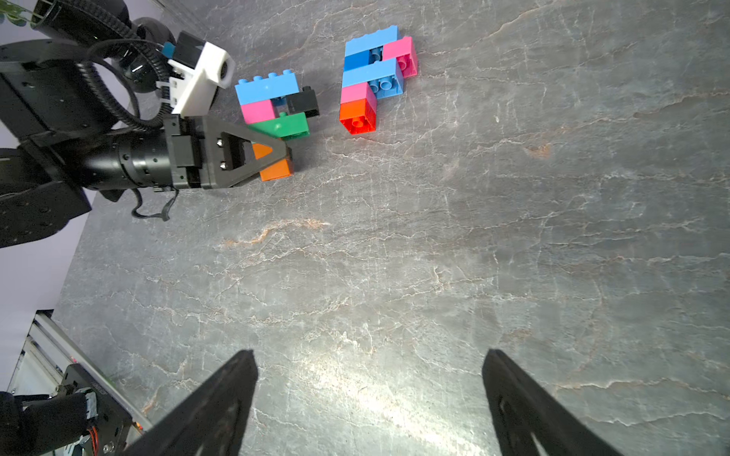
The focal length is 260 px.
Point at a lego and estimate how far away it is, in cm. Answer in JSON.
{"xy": [358, 119], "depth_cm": 27.7}
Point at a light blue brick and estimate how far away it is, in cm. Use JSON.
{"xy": [368, 41], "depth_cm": 28.2}
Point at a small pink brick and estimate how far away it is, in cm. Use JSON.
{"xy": [399, 49], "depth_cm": 26.4}
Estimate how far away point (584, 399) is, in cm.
18.3
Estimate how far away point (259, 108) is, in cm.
26.4
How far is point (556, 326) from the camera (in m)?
0.197
